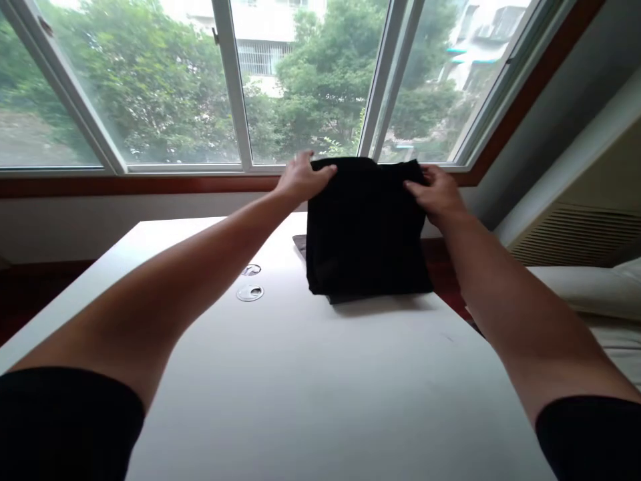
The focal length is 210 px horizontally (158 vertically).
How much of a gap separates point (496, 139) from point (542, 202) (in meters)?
0.608

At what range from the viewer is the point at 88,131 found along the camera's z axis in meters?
0.886

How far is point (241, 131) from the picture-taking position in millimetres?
1036

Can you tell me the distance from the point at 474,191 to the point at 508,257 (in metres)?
1.735

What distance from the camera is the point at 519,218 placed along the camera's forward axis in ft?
5.260

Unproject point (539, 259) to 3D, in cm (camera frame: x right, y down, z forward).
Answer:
(152.3, 17.2, 161.7)

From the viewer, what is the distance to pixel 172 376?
363mm

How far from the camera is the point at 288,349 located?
1.271ft

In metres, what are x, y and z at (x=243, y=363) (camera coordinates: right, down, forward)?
(-0.144, 0.299, 0.371)

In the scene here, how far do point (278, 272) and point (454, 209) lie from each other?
1.481 feet

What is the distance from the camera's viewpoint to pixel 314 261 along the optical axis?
0.331 m

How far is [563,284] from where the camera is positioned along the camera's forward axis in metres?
1.187

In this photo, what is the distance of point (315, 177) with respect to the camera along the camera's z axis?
0.301 m

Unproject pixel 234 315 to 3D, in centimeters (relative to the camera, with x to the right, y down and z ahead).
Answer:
(-19.1, 21.9, 44.4)

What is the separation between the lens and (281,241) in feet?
2.410
